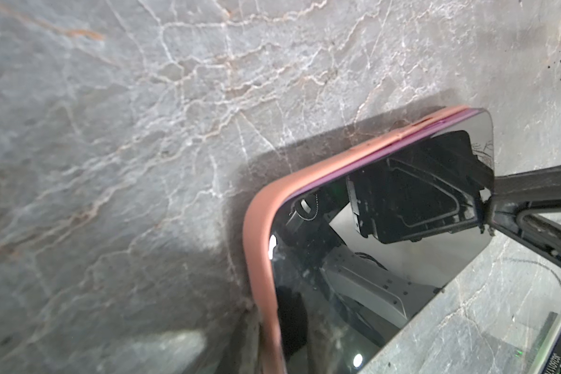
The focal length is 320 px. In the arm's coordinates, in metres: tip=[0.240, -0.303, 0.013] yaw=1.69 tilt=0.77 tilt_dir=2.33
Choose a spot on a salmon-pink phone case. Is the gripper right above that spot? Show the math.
Salmon-pink phone case: at (259, 253)
Going straight down, the gripper lands at: (276, 323)
Error right in the picture: about -0.006 m
Error up in the picture: about 0.022 m
Picture right, in the arm's axes = (cos(yaw), sin(yaw)) = (cos(1.69), sin(1.69)) = (-0.119, 0.993)
Picture up, in the arm's axes = (-sin(yaw), cos(yaw)) = (-0.993, -0.119)
Move = error right * picture right + error up * picture up = -0.006 * (-0.119, 0.993) + 0.022 * (-0.993, -0.119) = (-0.021, -0.009) m
Target = tip + move = (0.240, -0.303) + (-0.021, -0.009) = (0.219, -0.312) m
Distance to move = sqrt((-0.021)^2 + (-0.009)^2) = 0.023 m
Lined up (within 0.02 m)? 0.023 >= 0.02, so no
